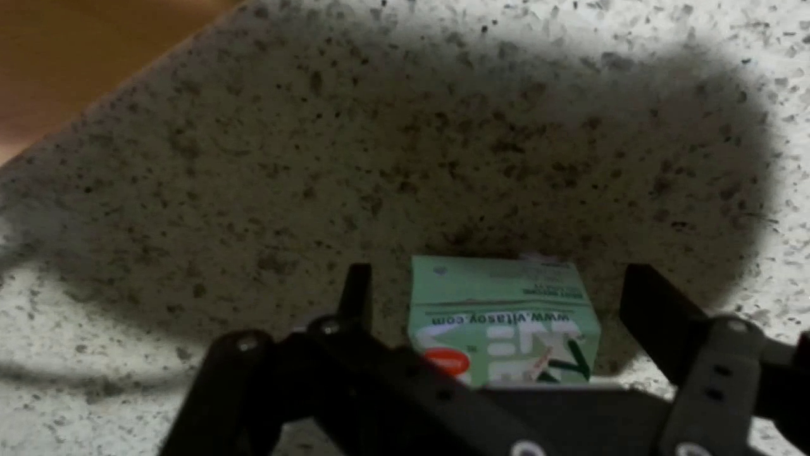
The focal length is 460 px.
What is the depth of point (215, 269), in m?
0.198
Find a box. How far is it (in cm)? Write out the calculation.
Position in the image: (502, 323)
Opposite edges: (410, 319), (599, 327)
Apparent span = √((599 - 410)² + (327 - 319)²) = 189 px
True span ≈ 5.8 cm
Distance = focal length · true span / apparent span = 460 · 5.8 / 189 = 14.1 cm
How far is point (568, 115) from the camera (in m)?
0.161
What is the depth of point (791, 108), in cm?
15.4
